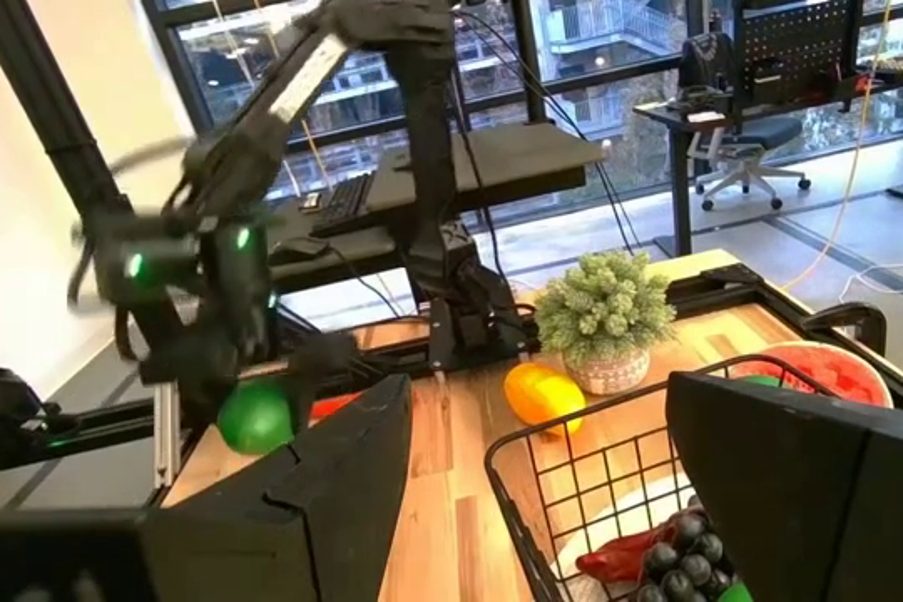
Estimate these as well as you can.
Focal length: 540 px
From where the picture was taken, the yellow fruit at pixel x=542, y=393 is about 20.7 inches away.
